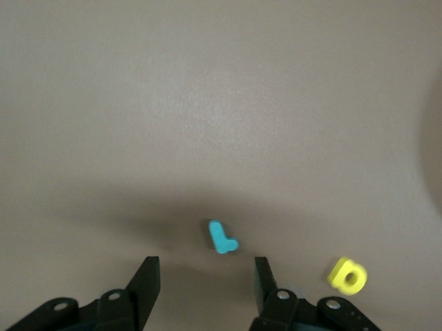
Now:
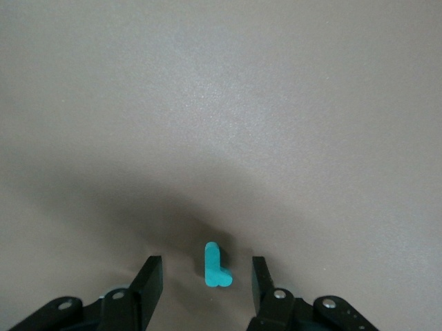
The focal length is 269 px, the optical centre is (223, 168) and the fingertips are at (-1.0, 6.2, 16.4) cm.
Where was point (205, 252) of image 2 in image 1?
[211, 228]
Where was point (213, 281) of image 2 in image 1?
[222, 248]
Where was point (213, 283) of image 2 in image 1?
[223, 250]
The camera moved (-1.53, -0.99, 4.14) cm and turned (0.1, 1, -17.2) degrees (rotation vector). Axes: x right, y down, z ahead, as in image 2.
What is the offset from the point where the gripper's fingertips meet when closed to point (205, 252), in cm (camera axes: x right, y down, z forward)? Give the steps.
In image 1: (211, 228)
Lens distortion: small
With the camera's turn undone = (211, 228) rotated by (-0.1, -1, 17.2) degrees = (189, 222)
Disparity in y = 222 - 252 = -30 px
Pixels from centre = 222 - 168 = 54 px
Depth = (focal length * move down - pixels from centre * move ahead) / disparity = (269 * (-0.99) - 54 * 4.14) / (-30) = (-266.31 - 223.56) / (-30) = -489.87 / (-30) = 16.3 cm
Right of the camera = (x - centre x) * depth / focal length = (205 - 223) * 16.3 / 269 = -1.1 cm
Down from the camera = (y - centre y) * depth / focal length = (252 - 168) * 16.3 / 269 = 5.1 cm
From the fingertips = (right, down, depth) - fingertips = (-1.1, 5.1, 16.3) - (-1.0, 6.2, 16.4) = (-0.1, -1.1, -0.1) cm
Between the fingers? maybe
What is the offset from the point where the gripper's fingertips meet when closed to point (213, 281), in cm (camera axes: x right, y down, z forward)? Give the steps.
In image 1: (222, 248)
Lens distortion: small
With the camera's turn undone = (222, 248) rotated by (-0.1, -1, 17.2) degrees = (194, 244)
Disparity in y = 244 - 281 = -37 px
Pixels from centre = 244 - 168 = 76 px
Depth = (focal length * move down - pixels from centre * move ahead) / disparity = (269 * (-0.99) - 76 * 4.14) / (-37) = (-266.31 - 314.64) / (-37) = -580.95 / (-37) = 15.7 cm
Right of the camera = (x - centre x) * depth / focal length = (213 - 223) * 15.7 / 269 = -0.6 cm
Down from the camera = (y - centre y) * depth / focal length = (281 - 168) * 15.7 / 269 = 6.6 cm
From the fingertips = (right, down, depth) - fingertips = (-0.6, 6.6, 15.7) - (-1.0, 6.2, 16.4) = (0.4, 0.4, -0.7) cm
Between the fingers? yes
